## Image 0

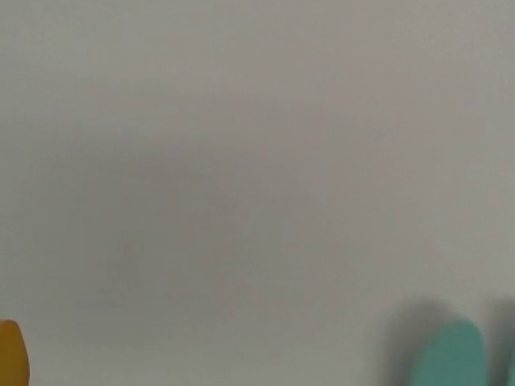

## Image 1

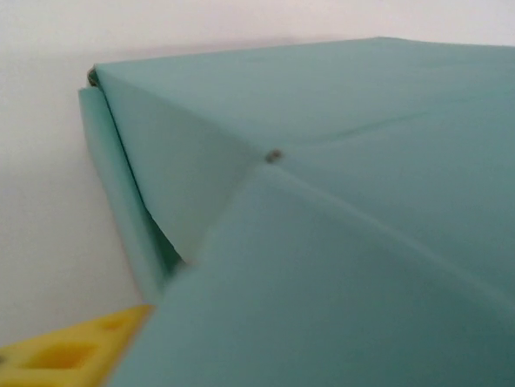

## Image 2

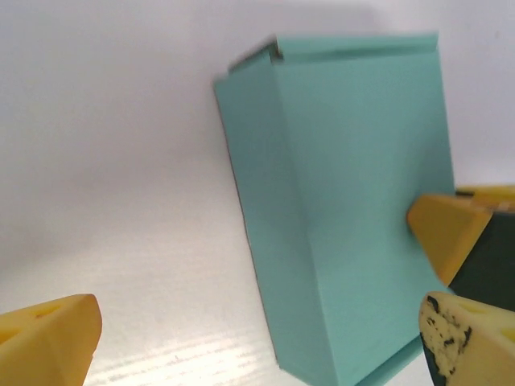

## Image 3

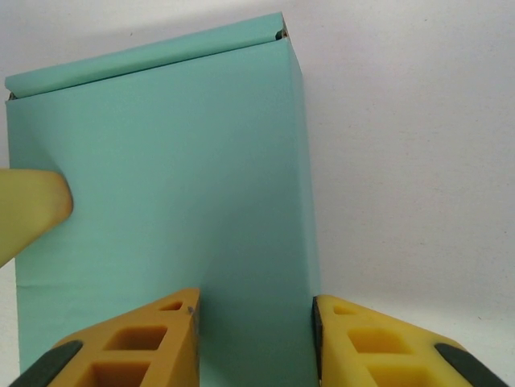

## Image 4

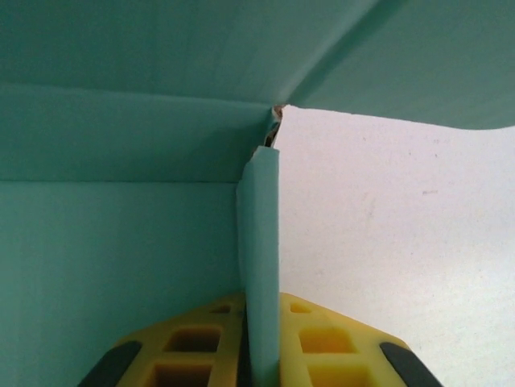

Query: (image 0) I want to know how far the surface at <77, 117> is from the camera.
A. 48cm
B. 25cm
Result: B. 25cm
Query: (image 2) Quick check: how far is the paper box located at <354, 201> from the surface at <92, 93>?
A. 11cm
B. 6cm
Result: A. 11cm
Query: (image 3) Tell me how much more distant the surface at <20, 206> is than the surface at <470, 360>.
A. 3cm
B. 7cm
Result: A. 3cm
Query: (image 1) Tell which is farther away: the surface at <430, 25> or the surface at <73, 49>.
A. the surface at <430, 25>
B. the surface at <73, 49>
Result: A. the surface at <430, 25>
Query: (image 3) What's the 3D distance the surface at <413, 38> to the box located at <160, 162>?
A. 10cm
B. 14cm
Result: A. 10cm
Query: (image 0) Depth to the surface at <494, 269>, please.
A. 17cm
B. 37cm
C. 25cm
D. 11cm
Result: C. 25cm
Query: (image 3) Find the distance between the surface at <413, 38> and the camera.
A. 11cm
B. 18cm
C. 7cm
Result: A. 11cm
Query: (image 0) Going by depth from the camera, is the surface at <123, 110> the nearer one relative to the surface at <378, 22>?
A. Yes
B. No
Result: A. Yes
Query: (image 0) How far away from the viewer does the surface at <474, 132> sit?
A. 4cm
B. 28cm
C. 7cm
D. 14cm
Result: B. 28cm
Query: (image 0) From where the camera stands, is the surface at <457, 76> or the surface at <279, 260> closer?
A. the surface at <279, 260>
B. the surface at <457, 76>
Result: A. the surface at <279, 260>
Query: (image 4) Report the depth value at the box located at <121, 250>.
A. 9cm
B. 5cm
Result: A. 9cm
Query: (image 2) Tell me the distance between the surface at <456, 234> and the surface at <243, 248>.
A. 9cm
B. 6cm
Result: A. 9cm
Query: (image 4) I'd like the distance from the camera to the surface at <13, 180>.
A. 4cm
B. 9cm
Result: B. 9cm
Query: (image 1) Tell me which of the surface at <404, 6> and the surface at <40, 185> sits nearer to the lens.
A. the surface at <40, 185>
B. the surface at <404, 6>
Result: A. the surface at <40, 185>
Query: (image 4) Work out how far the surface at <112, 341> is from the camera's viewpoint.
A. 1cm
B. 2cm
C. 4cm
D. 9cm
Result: D. 9cm
